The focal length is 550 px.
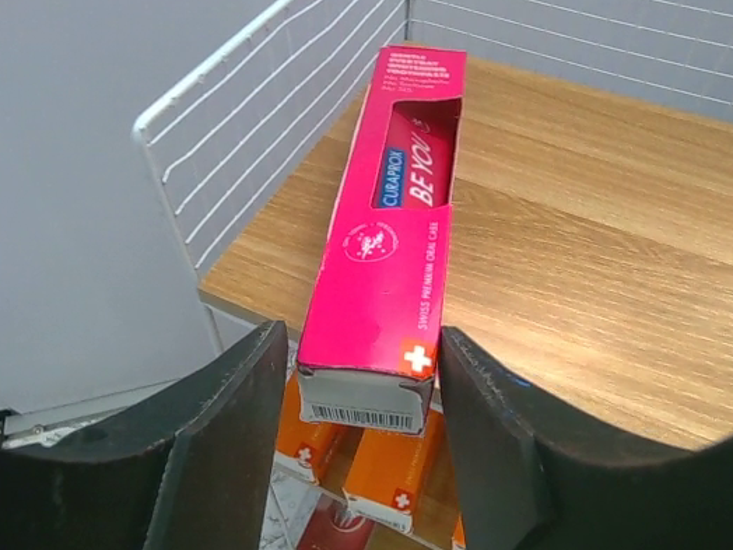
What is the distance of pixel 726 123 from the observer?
0.257m

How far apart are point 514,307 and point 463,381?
0.277 ft

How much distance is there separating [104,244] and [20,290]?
0.090 meters

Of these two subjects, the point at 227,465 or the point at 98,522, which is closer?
the point at 98,522

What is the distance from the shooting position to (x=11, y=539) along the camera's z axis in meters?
0.041

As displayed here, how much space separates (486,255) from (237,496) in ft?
0.438

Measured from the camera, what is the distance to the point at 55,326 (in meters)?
0.522

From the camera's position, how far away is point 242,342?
0.415ft

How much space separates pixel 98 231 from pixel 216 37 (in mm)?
195

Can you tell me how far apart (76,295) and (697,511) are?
54.5 centimetres

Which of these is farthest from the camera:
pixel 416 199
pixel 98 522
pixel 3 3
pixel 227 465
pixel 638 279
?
pixel 3 3

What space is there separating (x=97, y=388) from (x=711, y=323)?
2.015 ft

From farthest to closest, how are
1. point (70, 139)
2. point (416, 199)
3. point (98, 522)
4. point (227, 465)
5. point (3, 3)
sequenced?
point (70, 139) → point (3, 3) → point (416, 199) → point (227, 465) → point (98, 522)

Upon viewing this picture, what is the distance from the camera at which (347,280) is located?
14.9cm

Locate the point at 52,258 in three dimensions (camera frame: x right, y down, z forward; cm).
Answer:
(-26.5, -1.4, 45.9)

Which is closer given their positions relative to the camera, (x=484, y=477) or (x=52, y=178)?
(x=484, y=477)

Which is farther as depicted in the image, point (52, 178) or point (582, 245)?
point (52, 178)

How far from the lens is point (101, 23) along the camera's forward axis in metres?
0.333

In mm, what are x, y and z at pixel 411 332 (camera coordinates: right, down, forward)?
(11, 14, 137)

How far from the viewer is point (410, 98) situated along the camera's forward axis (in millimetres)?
206

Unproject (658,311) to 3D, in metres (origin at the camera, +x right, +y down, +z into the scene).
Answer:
(0.101, 0.013, 0.188)

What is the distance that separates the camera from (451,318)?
0.607 ft

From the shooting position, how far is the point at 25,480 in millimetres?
42
